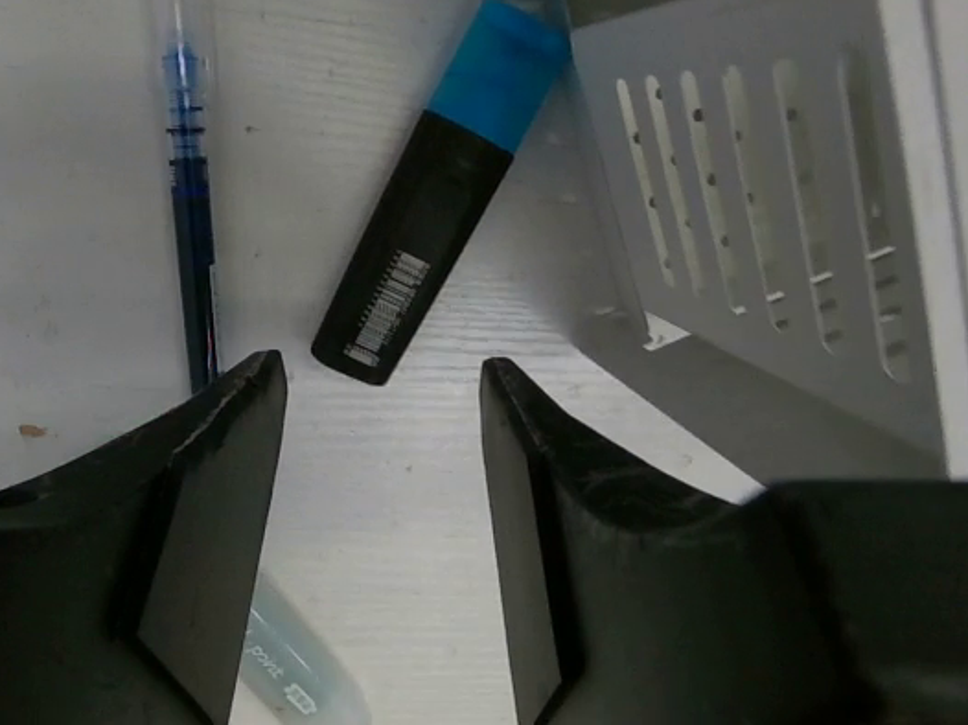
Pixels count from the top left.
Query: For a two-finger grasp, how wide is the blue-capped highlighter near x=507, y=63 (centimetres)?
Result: I'd estimate 2.5 centimetres.
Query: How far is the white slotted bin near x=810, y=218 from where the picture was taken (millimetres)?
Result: Its depth is about 108 millimetres.
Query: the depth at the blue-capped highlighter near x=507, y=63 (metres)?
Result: Approximately 0.185 metres.
